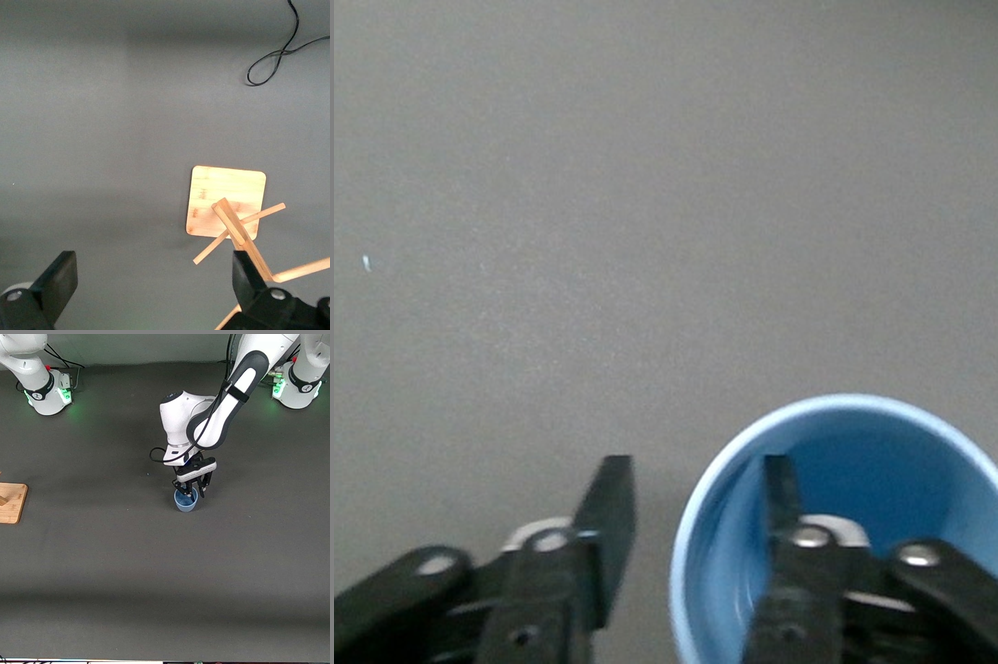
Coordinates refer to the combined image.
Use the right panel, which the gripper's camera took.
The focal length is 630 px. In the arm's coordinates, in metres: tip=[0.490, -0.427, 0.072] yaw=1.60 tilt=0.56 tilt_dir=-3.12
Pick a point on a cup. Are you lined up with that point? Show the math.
Cup: at (896, 451)
Spot straight below the gripper: (700, 523)
Offset right in the image ≈ 0.059 m
Offset up in the image ≈ 0.020 m
Image right, in the arm's axes = (cos(yaw), sin(yaw)) = (cos(1.60), sin(1.60)) = (-0.029, 1.000)
Image up, in the arm's axes = (-sin(yaw), cos(yaw)) = (-1.000, -0.029)
Move = offset right × image right + offset up × image up = 0.059 × (-0.029, 1.000) + 0.020 × (-1.000, -0.029) = (-0.022, 0.058) m
New position = tip + move = (0.490, -0.427) + (-0.022, 0.058) = (0.468, -0.369) m
Length of the move = √((-0.022)² + 0.058²) = 0.062 m
Lined up (within 0.02 m)? 0.062 ≥ 0.02, so no
